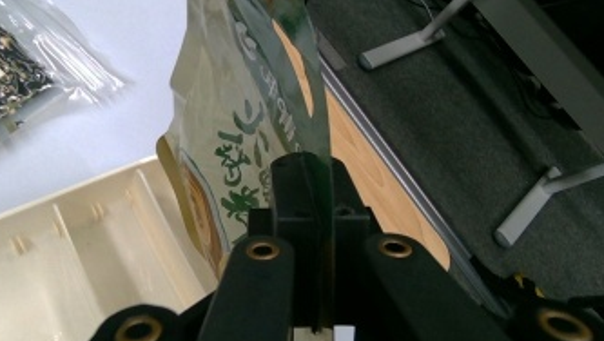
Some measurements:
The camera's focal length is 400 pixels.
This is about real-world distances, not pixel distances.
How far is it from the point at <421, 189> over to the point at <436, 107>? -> approx. 0.37 m
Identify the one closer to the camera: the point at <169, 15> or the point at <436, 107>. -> the point at <169, 15>
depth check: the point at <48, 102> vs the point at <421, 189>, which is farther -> the point at <421, 189>
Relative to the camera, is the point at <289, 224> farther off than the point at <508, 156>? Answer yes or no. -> no
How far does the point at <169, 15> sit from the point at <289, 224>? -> approx. 0.35 m
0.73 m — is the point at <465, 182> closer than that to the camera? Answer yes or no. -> no
